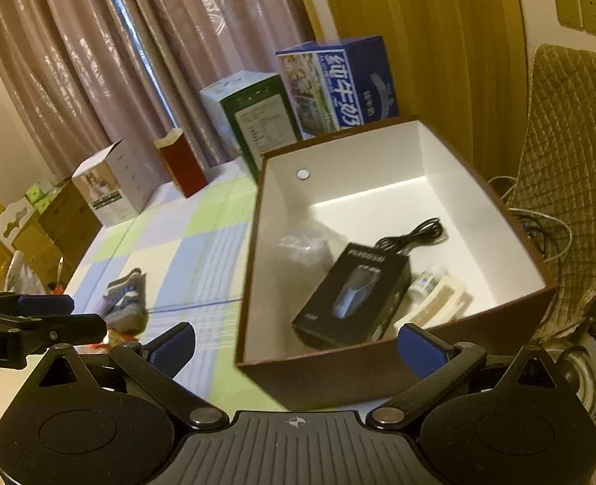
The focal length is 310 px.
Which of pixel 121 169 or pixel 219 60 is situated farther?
pixel 219 60

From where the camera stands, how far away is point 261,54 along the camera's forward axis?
127.8 cm

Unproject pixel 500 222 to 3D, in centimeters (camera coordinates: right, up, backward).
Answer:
(18.7, 2.0, -24.5)

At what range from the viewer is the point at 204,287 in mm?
464

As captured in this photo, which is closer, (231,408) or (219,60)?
(231,408)

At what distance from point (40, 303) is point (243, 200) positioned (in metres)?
0.457

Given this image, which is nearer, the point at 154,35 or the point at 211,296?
the point at 211,296

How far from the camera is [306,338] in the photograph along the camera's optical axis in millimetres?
305

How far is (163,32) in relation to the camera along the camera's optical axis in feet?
3.750

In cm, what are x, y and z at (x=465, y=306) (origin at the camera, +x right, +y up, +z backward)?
(18.5, -6.9, -30.3)

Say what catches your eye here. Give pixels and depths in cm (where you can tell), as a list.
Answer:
- black cable (416,233)
- cream clip (443,300): 30.2 cm
- black shaver box (352,292): 31.4 cm
- clear bag (302,248)

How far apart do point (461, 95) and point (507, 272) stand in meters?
0.594

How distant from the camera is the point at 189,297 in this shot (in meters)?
0.458

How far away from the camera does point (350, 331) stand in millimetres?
283

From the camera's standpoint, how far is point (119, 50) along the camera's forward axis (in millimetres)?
1151

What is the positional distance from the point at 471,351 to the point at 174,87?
63.63 inches

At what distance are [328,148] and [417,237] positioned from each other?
0.186 metres

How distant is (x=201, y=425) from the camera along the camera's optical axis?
0.053 metres
